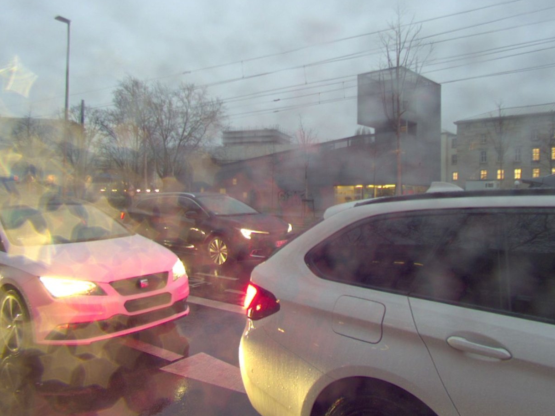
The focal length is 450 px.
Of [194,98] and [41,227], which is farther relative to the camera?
[194,98]

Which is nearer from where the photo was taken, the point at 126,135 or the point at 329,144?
the point at 329,144

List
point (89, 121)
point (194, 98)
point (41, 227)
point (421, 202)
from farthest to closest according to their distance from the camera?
1. point (194, 98)
2. point (89, 121)
3. point (41, 227)
4. point (421, 202)

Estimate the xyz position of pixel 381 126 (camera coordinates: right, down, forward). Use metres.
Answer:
(10.81, -8.24, 47.41)

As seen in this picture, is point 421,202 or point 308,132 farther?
point 308,132

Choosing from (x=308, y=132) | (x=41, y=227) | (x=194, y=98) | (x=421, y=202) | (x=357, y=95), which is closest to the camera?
(x=421, y=202)

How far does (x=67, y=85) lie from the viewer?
19230 millimetres

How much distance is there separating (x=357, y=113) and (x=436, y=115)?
9.52m

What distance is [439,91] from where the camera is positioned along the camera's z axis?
4901cm

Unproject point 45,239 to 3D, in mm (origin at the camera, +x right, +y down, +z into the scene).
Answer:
(-3006, 394, 5857)

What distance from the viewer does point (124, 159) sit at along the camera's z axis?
72.9 meters

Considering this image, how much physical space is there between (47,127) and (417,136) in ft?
186

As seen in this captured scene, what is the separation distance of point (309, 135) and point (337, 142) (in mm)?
21442

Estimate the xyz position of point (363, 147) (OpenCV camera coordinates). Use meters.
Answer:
(8.48, -5.80, 44.84)

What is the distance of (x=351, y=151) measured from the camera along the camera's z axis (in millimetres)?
45779

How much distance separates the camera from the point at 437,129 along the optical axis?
48.4 metres

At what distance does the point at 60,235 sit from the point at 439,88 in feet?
162

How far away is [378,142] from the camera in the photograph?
43.7 m

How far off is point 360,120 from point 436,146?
960 centimetres

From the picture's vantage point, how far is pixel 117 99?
6382cm

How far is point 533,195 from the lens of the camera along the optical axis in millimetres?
1813

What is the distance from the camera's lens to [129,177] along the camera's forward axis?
60.6 metres

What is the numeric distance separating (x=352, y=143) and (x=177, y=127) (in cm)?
3618
